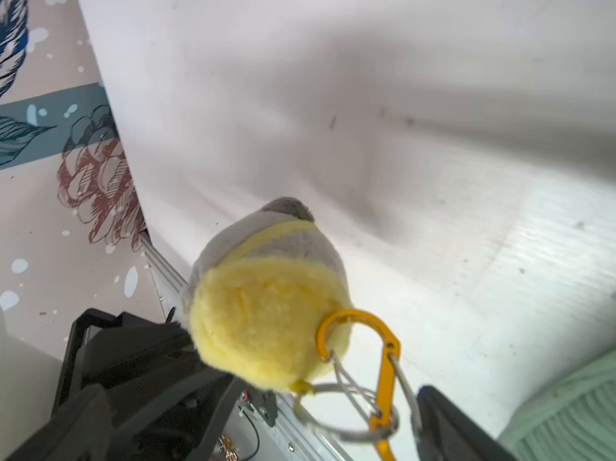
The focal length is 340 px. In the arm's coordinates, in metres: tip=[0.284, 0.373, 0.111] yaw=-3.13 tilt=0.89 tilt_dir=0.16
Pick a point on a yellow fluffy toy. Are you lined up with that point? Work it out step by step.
Yellow fluffy toy: pixel (284, 304)
Spot straight below the gripper: (446, 246)
Gap right in the image ≈ -0.008 m
Gap up in the image ≈ 0.021 m (measured parallel to the ground, though from here the point appears below the landing spot)
Image right, in the arm's axes = (cos(yaw), sin(yaw)) = (cos(-3.13), sin(-3.13)) = (-1.000, -0.012)
Image up, in the arm's axes = (-sin(yaw), cos(yaw)) = (0.012, -1.000)
Move = gap right · image right + gap up · image up = -0.008 · (-1.000, -0.012) + 0.021 · (0.012, -1.000) = (0.008, -0.021) m
New position = tip + move = (0.284, 0.373) + (0.008, -0.021) = (0.292, 0.352) m
Distance to move = √(0.008² + (-0.021)²) = 0.022 m
Lined up (within 0.02 m)? 0.022 ≥ 0.02, so no
